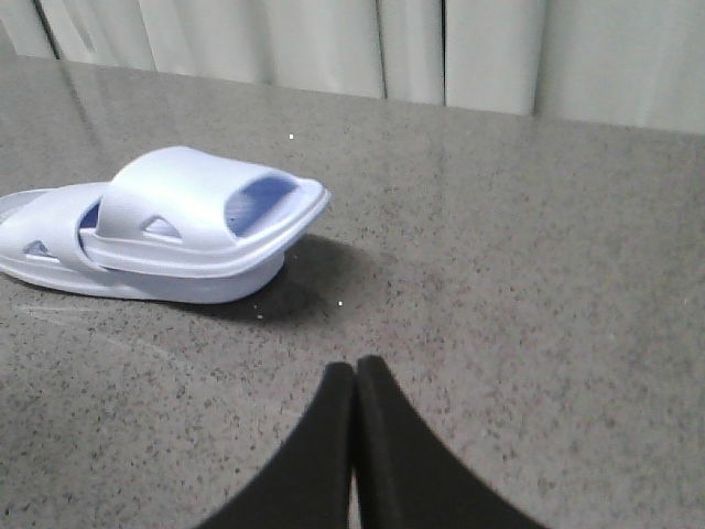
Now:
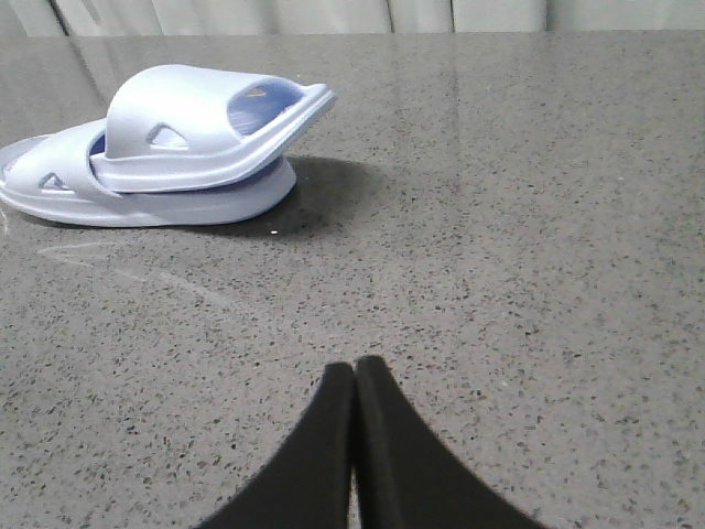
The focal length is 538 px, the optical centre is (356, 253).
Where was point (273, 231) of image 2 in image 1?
[259, 316]
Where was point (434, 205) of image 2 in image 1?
[419, 301]
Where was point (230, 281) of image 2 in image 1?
[213, 371]
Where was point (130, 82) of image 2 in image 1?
[130, 166]
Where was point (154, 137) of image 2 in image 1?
[148, 225]
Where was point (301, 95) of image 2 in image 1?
[297, 188]
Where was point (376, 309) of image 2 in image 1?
hidden
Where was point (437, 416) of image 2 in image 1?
out of view
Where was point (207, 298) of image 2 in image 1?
[189, 388]
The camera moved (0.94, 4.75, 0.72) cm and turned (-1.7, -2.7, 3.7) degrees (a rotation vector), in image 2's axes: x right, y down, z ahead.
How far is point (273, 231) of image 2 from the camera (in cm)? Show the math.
Match in image 1: (259, 316)
Lens distortion: small
With the camera's turn undone = (259, 316) rotated by (1.7, 2.7, -3.7) degrees = (289, 305)
Disparity in y = 305 - 231 = 74 px
Pixels from centre = 305 - 253 = 52 px
Depth = (focal length · move down - pixels from centre · move ahead) / disparity = (538 · 4.75 - 52 · 0.72) / 74 = (2555.5 - 37.44) / 74 = 2518.06 / 74 = 34.0 cm
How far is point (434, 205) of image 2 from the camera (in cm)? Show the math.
Match in image 1: (419, 301)
Lens distortion: small
With the camera's turn undone = (419, 301) rotated by (1.7, 2.7, -3.7) degrees = (447, 280)
Disparity in y = 280 - 205 = 75 px
Pixels from centre = 280 - 253 = 27 px
Depth = (focal length · move down - pixels from centre · move ahead) / disparity = (538 · 4.75 - 27 · 0.72) / 75 = (2555.5 - 19.44) / 75 = 2536.06 / 75 = 33.8 cm
